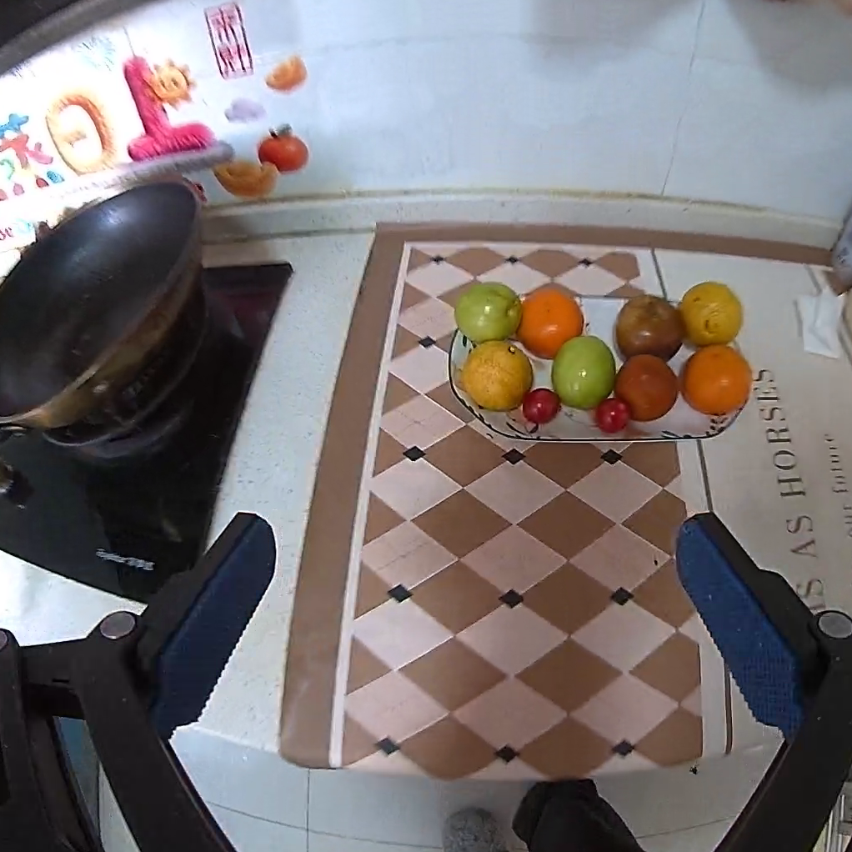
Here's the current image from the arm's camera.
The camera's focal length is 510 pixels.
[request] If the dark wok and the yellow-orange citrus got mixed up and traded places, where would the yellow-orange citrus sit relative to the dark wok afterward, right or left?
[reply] Left
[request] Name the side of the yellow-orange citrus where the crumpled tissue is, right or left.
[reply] Right
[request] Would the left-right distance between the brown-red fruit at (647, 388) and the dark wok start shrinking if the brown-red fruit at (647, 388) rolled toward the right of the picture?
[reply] No
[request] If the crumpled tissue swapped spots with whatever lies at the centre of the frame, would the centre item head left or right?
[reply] Right
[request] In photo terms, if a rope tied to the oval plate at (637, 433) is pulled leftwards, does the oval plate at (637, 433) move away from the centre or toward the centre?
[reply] Toward the centre
